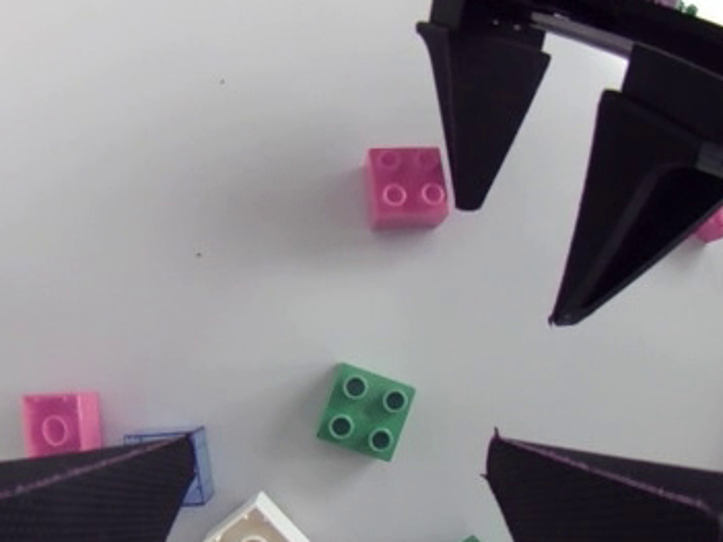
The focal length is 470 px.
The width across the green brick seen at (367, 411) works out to 3 cm.
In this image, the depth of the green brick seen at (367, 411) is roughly 18 cm.
